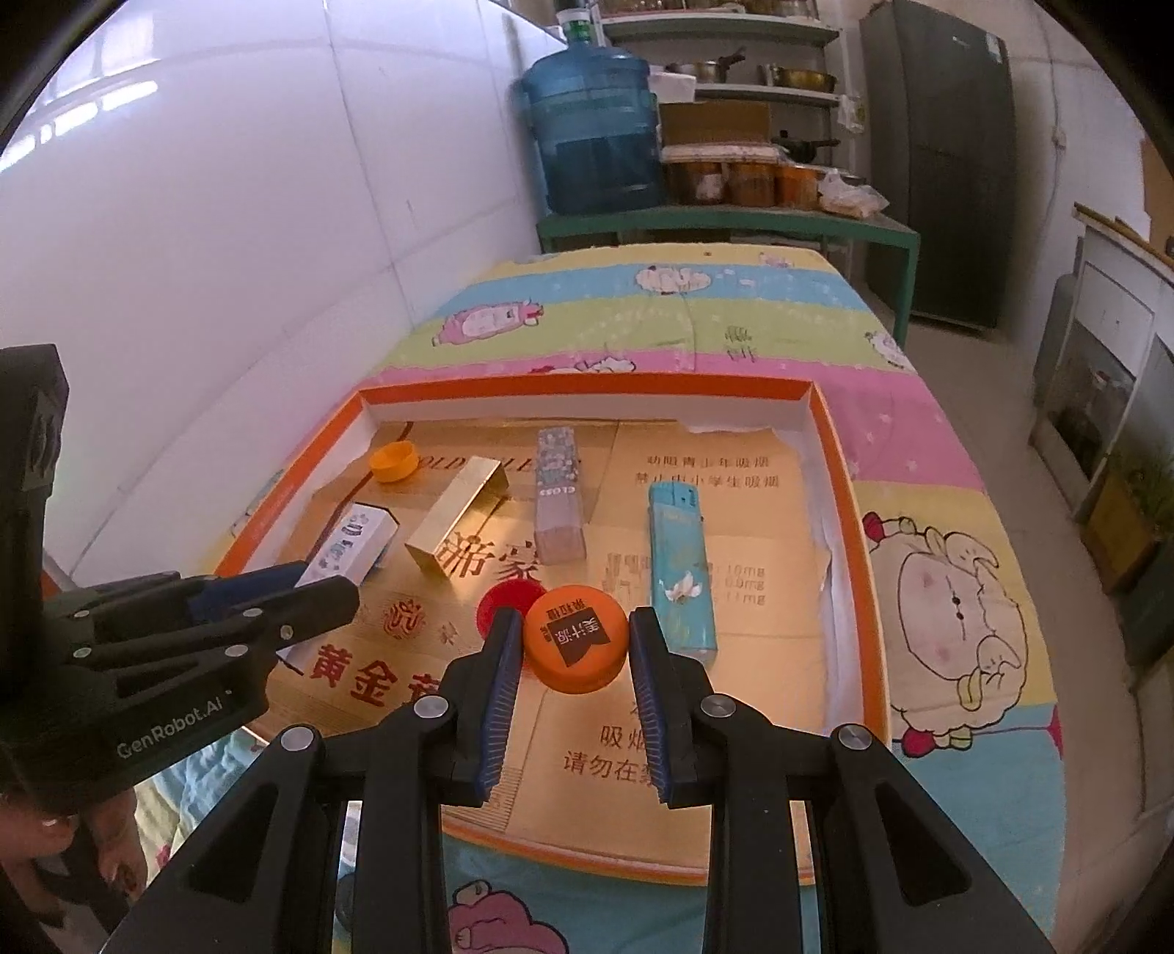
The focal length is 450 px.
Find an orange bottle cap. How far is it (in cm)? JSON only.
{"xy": [577, 641], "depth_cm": 11.5}
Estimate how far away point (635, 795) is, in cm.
12.5
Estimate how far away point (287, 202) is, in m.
0.278
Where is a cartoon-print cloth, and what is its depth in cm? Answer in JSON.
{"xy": [734, 316], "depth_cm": 36.3}
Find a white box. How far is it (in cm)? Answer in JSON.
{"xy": [353, 544], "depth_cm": 17.0}
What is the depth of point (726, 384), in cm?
23.2
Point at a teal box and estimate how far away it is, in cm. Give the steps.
Position in the image: (679, 573)
Edge pixels: (650, 577), (708, 570)
Apparent size = √((708 − 650)² + (577 − 570)²) = 58 px
Real size ≈ 2.3 cm
Depth = focal length × real size ÷ apparent size = 450 × 2.3 ÷ 58 = 17.8 cm
